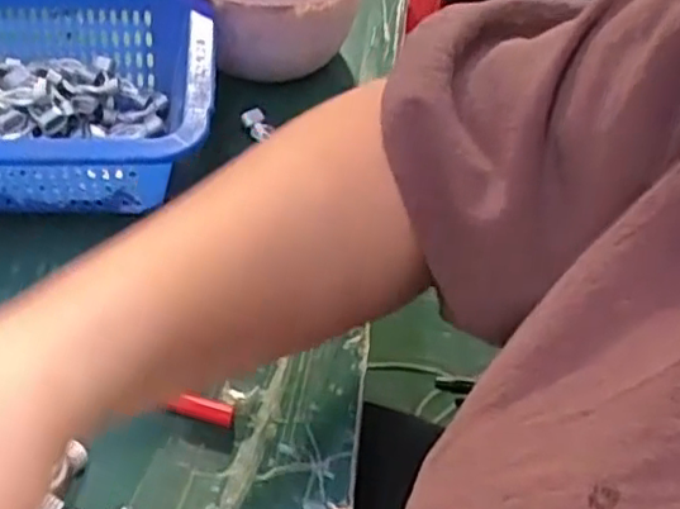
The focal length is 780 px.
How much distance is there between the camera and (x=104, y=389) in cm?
20.5

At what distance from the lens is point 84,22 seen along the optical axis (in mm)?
446

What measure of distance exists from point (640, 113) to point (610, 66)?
0.072 feet

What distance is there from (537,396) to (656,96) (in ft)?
0.29

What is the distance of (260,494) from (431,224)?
0.14m

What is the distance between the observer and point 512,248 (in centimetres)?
27.0

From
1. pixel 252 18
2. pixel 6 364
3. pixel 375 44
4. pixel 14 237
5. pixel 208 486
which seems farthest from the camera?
pixel 375 44

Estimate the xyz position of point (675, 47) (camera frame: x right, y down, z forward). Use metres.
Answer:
(0.090, -0.056, 0.220)

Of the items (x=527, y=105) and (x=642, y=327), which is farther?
(x=527, y=105)

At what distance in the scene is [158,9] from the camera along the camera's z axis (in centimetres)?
44.9

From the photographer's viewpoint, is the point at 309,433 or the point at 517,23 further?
the point at 309,433

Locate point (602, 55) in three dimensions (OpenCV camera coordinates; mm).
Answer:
(80, -62, 250)

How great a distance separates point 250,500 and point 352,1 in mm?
299

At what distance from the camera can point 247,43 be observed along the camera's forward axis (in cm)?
47.6

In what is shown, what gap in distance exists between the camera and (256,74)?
0.51 metres

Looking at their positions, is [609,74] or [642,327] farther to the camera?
[609,74]

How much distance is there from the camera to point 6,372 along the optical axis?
189 millimetres

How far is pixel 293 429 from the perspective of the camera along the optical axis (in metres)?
0.36

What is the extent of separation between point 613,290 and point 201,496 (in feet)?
0.65

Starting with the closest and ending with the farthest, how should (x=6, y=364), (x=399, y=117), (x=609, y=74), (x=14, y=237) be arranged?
1. (x=6, y=364)
2. (x=609, y=74)
3. (x=399, y=117)
4. (x=14, y=237)

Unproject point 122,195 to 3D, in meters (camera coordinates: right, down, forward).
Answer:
(-0.116, -0.031, 0.405)

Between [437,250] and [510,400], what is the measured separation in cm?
7.3

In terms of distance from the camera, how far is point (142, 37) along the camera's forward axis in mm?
458
